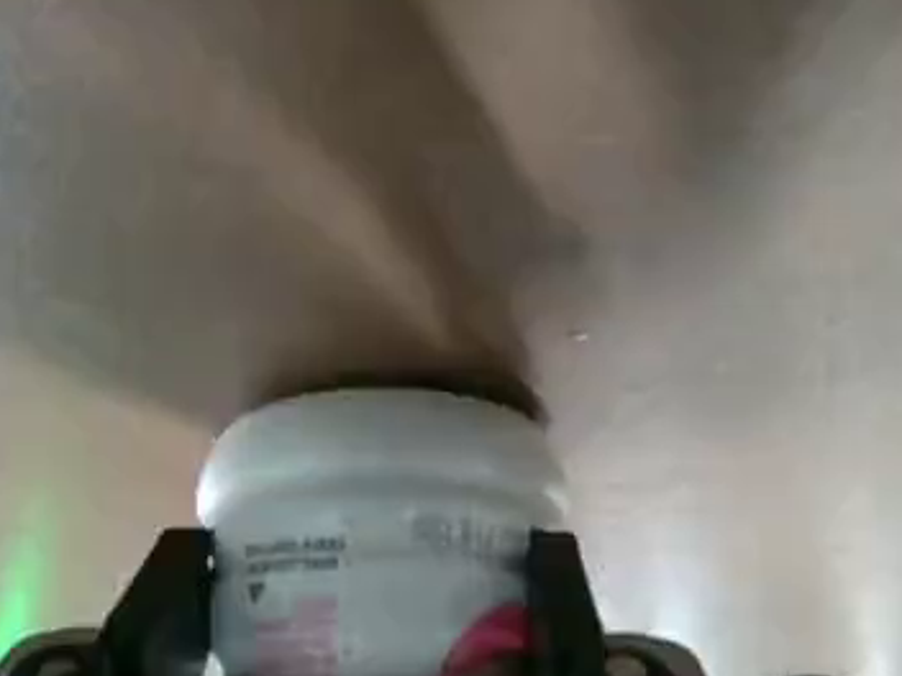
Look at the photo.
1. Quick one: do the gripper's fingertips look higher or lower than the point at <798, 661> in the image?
higher
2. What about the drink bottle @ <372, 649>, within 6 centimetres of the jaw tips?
yes
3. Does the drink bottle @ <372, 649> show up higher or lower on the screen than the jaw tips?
lower
